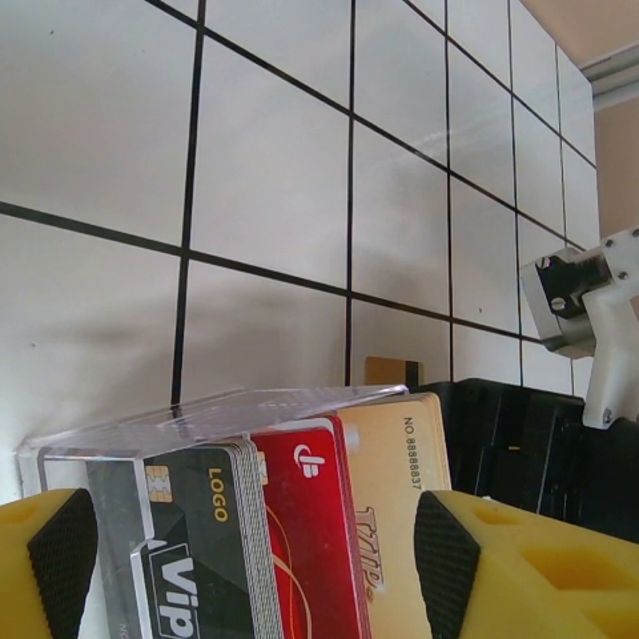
Depth reading at the red card at 308,493?
Answer: That's 6.5 in.
Figure out whether the red card at 308,493 lies left or right of the hand.
Answer: It's right for the red card at 308,493.
how far is the tan card at 397,442 off the gripper centerline, left or right?
Answer: Maybe 1.9 in right.
